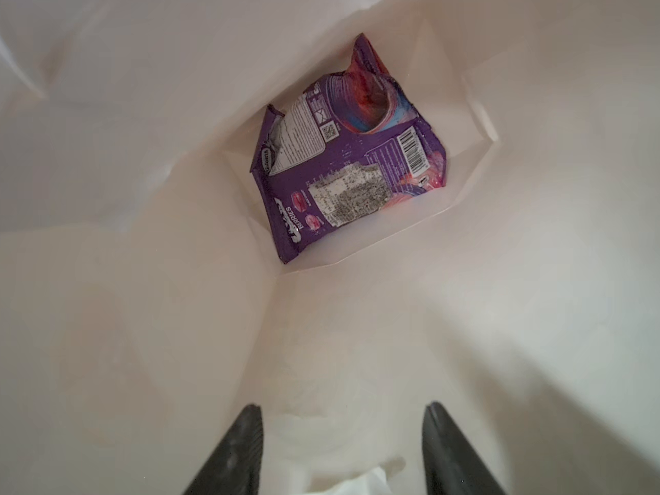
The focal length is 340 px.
- Where along the depth axis is the spot at pixel (x=355, y=190), counting from the camera? Reply in plain English.
- That's 307 millimetres.
- Which is the more faraway one, the spot at pixel (x=210, y=489) or the spot at pixel (x=270, y=155)? Reply in plain English.
- The spot at pixel (x=270, y=155), by depth.
- Let me know the depth of the spot at pixel (x=342, y=157). Reply in plain English.
- That's 301 millimetres.
- The spot at pixel (x=450, y=134) is how far from the camera? Reply in plain English.
- Close to 299 millimetres.
- Is the spot at pixel (x=414, y=163) more distant from the camera than 470 millimetres? True or false?
- false
